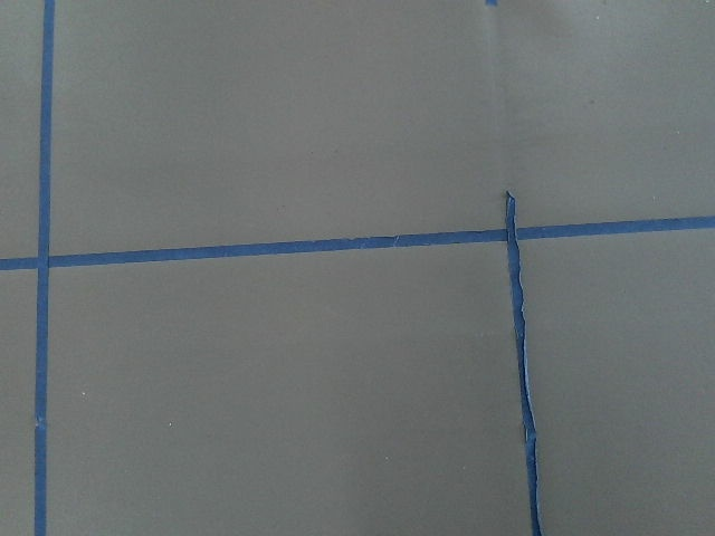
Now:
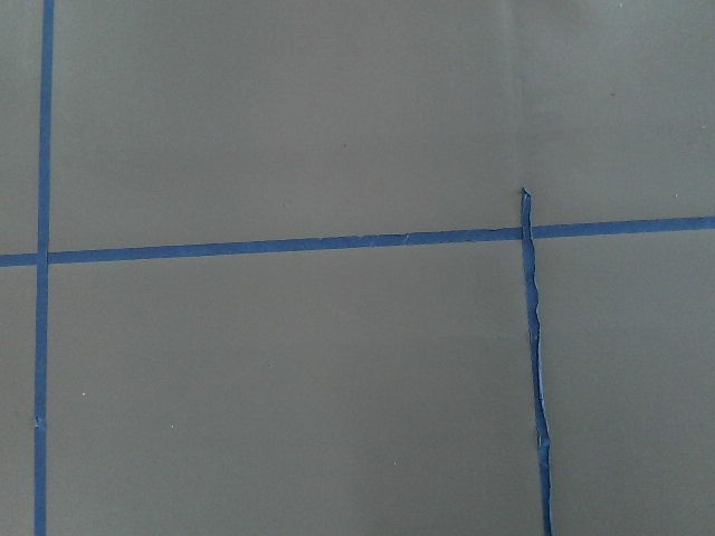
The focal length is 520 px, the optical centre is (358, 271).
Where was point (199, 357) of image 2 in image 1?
[196, 357]
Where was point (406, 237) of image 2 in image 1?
[395, 239]
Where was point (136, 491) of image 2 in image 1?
[135, 489]
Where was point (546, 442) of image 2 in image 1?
[533, 436]
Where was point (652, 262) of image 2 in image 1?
[632, 262]
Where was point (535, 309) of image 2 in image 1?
[520, 308]
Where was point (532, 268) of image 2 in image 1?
[517, 268]
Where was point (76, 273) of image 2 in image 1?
[76, 276]
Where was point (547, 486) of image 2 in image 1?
[534, 478]
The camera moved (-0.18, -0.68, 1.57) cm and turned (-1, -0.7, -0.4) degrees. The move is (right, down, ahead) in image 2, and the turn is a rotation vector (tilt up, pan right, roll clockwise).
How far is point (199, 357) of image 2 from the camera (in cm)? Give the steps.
Same point in image 1: (196, 357)
Lens distortion: small
Without the rotation = (196, 357) rotated by (1, 0.7, 0.4) degrees = (203, 346)
Parallax in y = 346 - 357 = -11 px
Pixels from centre = 346 - 271 = 75 px
Depth = (focal length * move down - pixels from centre * move ahead) / parallax = (520 * (-0.68) - 75 * 1.57) / (-11) = (-353.6 - 117.75) / (-11) = -471.35 / (-11) = 42.9 cm
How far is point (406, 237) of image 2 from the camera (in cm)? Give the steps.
Same point in image 1: (395, 239)
Lens distortion: small
Without the rotation = (395, 239) rotated by (1, 0.7, 0.4) degrees = (402, 230)
Parallax in y = 230 - 237 = -7 px, too small to triangulate
Depth by eye: about 42.4 cm
